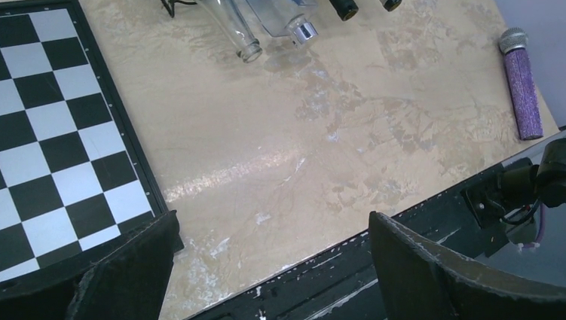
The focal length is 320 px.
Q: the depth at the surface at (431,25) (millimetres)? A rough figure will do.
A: Somewhere near 625 millimeters.
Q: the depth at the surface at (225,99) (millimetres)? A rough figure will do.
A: Somewhere near 432 millimeters.
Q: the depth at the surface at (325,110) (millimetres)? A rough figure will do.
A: Somewhere near 484 millimeters.
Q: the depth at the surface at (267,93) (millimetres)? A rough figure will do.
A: Somewhere near 456 millimeters.
